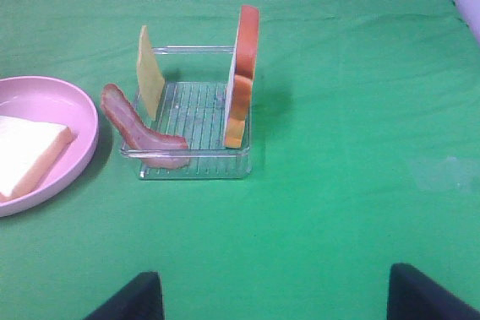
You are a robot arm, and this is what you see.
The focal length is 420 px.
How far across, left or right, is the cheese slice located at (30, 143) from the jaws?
left by 25.0cm
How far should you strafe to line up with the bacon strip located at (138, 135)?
left by 13.2cm
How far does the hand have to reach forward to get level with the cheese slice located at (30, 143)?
34.9cm
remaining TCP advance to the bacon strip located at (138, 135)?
33.8cm
